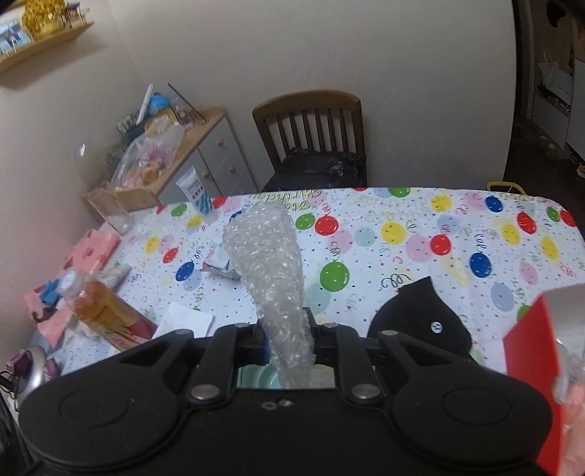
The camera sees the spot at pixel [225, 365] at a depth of 6.9 centimeters.
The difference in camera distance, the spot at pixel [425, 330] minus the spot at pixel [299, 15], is -43.7 centimeters.
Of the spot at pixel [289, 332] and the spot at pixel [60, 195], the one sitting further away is the spot at pixel [60, 195].
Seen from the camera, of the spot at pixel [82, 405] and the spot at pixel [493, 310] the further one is the spot at pixel [493, 310].
